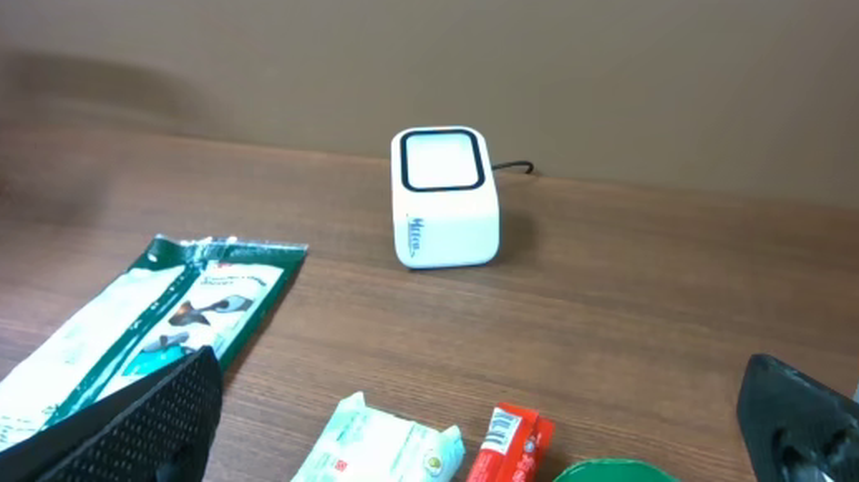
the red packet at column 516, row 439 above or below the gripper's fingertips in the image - below
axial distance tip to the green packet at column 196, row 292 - 260 millimeters
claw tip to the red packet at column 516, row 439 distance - 198 millimeters
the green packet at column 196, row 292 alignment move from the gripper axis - 217 millimeters left and 173 millimeters down
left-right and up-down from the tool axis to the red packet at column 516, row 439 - 17 millimeters right and 157 millimeters down
